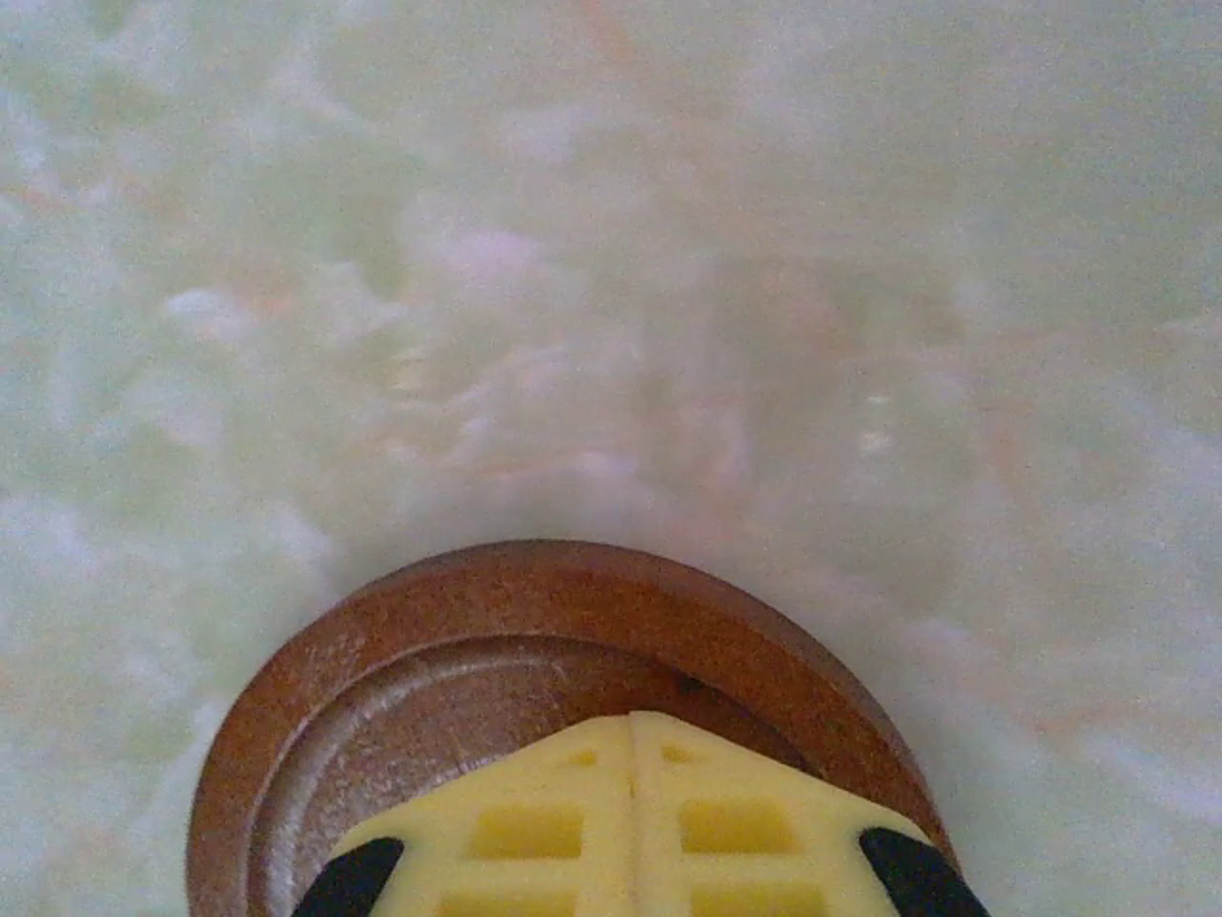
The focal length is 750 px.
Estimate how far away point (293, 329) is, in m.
0.103
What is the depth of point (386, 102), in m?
0.096
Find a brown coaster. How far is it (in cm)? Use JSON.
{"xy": [489, 648], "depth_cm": 9.5}
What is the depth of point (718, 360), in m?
0.094
